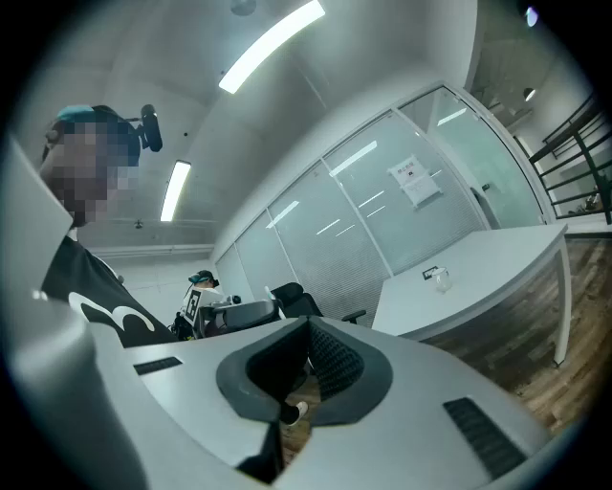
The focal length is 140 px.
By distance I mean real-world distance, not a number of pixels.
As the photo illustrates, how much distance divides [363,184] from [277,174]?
129.2cm

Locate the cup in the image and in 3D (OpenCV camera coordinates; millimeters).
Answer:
(440, 278), at (604, 159, 513)

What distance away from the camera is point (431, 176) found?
1.112 metres

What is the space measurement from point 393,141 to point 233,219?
2.828m

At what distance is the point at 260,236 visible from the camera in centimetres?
225.0

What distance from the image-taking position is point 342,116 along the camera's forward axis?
1.542m

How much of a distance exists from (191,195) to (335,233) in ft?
9.645

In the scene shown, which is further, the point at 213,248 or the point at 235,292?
the point at 213,248

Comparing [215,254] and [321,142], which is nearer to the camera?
[321,142]

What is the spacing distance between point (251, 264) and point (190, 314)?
2.335m

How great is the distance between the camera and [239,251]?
2.545 meters

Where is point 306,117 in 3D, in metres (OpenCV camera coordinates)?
(-0.021, -1.949, 1.805)

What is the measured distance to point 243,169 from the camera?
8.096ft

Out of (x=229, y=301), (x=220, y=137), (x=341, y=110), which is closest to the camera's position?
(x=229, y=301)

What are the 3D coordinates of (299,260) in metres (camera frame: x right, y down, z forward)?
(-0.106, 0.222, 1.901)

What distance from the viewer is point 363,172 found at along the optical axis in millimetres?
1470

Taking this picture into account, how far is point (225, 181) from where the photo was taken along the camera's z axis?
251.5 cm

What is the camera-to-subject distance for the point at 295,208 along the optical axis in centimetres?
191.6
